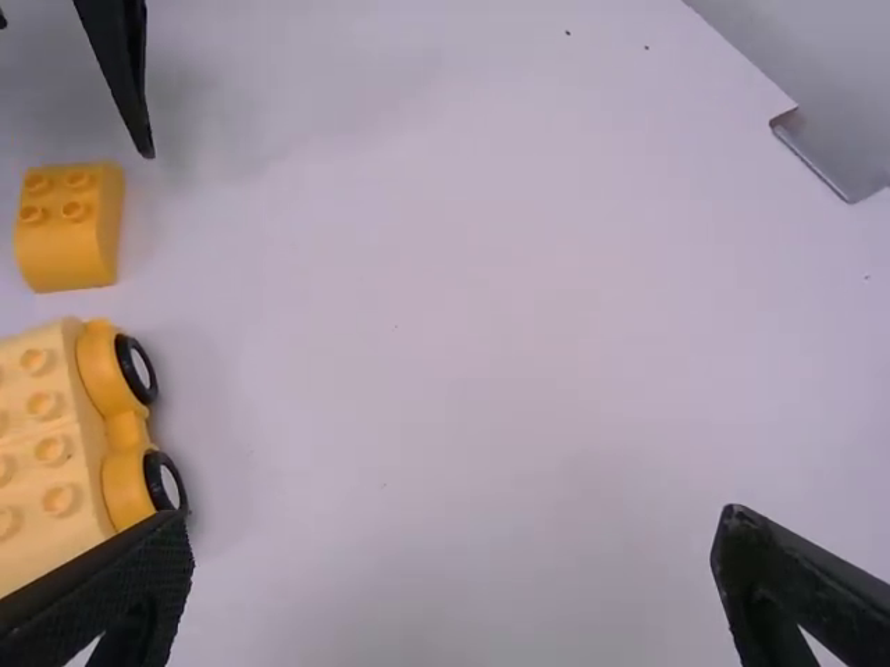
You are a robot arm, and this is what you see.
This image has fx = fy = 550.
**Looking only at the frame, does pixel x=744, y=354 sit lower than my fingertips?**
No.

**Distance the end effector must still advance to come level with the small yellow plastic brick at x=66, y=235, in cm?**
14.5 cm.

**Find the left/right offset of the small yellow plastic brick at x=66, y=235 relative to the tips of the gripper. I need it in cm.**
15.6 cm to the left.

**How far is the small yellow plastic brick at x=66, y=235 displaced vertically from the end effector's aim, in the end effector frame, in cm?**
1.5 cm up.

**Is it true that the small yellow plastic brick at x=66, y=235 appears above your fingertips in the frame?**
Yes.

